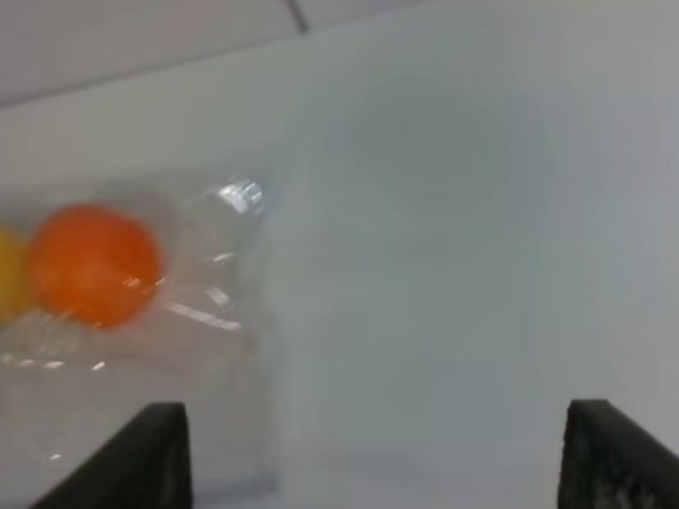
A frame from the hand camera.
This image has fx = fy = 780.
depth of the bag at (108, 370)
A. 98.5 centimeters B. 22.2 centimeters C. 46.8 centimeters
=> C
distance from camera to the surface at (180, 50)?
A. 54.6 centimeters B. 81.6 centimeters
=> A
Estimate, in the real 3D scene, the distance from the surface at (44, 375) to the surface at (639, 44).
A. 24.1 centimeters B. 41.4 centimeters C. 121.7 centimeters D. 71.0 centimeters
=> B
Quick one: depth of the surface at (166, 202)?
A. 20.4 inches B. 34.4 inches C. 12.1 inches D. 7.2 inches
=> A
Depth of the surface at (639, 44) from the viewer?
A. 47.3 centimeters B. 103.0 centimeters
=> A
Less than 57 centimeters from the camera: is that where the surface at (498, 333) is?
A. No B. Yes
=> B
